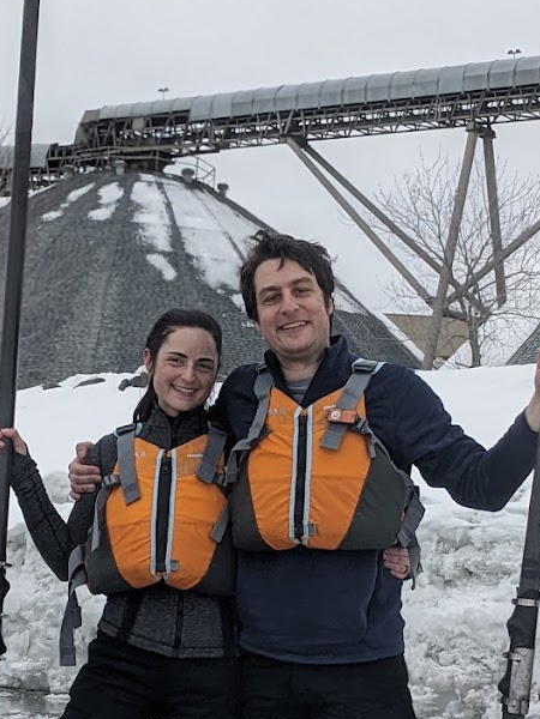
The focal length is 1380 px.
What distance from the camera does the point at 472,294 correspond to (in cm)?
2777

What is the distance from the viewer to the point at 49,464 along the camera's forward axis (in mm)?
12712

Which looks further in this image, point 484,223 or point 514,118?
point 484,223

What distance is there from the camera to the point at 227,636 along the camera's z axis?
350cm

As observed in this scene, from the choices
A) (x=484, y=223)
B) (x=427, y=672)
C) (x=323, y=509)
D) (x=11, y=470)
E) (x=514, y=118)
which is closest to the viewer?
(x=323, y=509)

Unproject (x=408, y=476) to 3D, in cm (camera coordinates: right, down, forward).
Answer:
(36, 30, 357)

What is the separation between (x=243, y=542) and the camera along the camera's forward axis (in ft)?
11.2

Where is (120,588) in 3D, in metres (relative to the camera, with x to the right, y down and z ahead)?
(-0.38, 0.59, 3.53)

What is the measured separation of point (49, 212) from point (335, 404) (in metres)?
28.0

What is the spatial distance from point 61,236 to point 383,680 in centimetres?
2653

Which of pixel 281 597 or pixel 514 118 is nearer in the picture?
pixel 281 597

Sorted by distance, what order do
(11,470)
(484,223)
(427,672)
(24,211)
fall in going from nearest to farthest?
(11,470) → (24,211) → (427,672) → (484,223)

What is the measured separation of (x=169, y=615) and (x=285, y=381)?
0.67m

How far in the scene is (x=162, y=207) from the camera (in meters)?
29.8

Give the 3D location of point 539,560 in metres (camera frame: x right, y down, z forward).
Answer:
(0.76, 0.57, 3.86)

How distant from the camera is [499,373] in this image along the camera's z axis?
14438 mm

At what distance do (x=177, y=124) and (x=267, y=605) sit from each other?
1064 inches

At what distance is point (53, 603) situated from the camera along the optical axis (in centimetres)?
1023

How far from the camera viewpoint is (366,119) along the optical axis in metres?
25.8

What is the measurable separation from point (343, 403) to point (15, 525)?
26.1ft

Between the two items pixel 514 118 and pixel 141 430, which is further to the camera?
pixel 514 118

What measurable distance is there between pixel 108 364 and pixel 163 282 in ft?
9.26

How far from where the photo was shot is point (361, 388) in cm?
345
